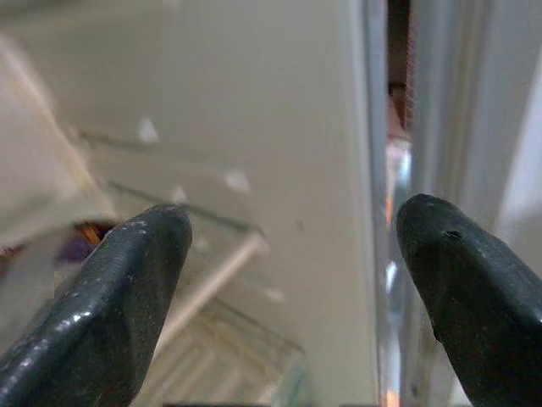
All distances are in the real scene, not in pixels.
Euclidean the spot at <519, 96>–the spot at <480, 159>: 3.0 centimeters.
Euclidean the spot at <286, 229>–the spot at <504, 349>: 19.7 centimeters.
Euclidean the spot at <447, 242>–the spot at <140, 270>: 6.4 centimeters.
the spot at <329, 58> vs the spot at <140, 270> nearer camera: The spot at <140, 270>.
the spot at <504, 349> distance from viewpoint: 6.0 centimeters.
